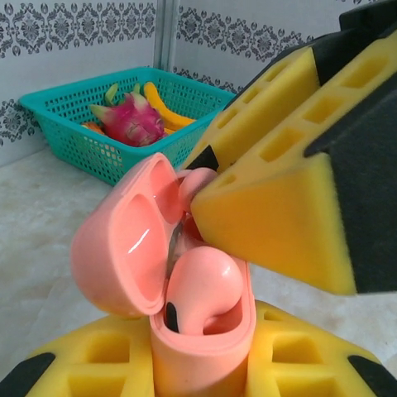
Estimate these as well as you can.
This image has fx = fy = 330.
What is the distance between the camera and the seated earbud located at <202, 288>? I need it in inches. Somewhere near 2.4 inches.
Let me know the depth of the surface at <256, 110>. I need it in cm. It's about 11.0 centimetres away.
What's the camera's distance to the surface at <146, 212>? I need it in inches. 2.9 inches from the camera.
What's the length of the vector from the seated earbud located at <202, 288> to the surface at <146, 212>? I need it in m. Somewhere around 0.023 metres.
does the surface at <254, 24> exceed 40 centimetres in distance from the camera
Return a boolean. true
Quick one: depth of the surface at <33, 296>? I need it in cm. The surface at <33, 296> sits about 35.6 centimetres away.
